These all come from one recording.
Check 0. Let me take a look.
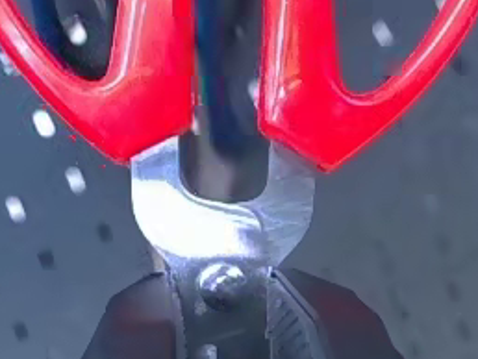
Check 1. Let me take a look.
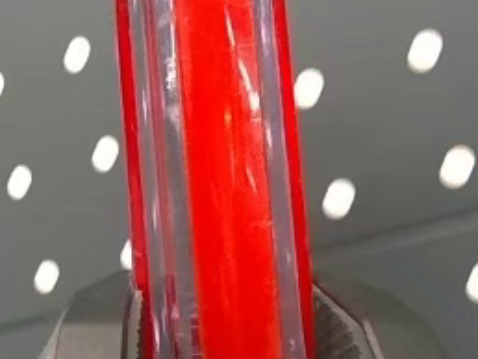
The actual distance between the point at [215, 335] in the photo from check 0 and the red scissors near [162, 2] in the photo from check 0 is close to 44 mm.
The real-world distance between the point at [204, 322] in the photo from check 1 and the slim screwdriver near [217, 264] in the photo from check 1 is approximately 7 mm.
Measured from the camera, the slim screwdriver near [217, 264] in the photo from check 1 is 81 mm away.
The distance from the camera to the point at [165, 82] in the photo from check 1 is 86 mm.
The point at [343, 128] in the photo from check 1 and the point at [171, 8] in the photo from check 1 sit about 70 mm from each other.
